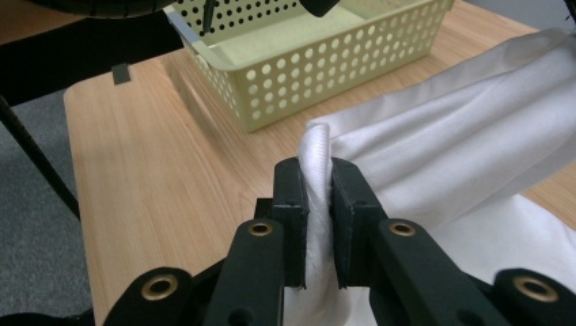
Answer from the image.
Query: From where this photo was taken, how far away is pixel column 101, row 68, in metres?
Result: Around 1.220 metres
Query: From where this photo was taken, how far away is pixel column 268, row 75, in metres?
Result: Around 0.263 metres
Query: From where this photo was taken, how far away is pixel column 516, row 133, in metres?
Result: Around 0.121 metres
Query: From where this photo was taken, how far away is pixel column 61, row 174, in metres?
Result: Around 1.108 metres
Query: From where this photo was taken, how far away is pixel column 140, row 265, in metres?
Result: Around 0.222 metres
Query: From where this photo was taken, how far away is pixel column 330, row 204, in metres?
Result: Around 0.092 metres
